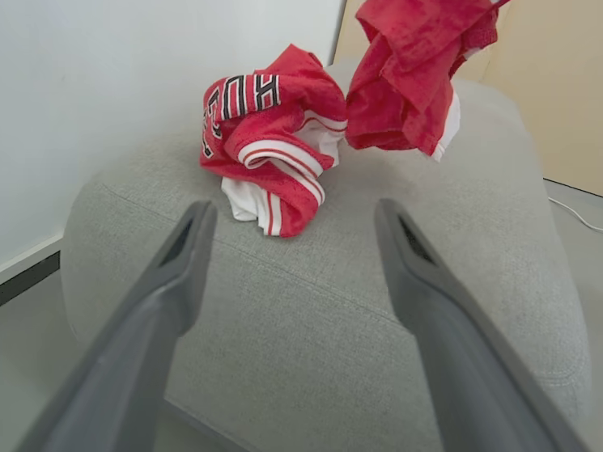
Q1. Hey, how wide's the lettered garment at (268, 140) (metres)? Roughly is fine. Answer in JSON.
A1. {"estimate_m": 0.14}

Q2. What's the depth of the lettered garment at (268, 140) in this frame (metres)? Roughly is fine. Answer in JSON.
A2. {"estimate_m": 0.36}

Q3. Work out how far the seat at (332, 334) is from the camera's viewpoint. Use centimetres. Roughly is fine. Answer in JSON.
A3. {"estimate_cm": 33}

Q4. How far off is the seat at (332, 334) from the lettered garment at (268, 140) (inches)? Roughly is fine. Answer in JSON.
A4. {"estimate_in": 7}

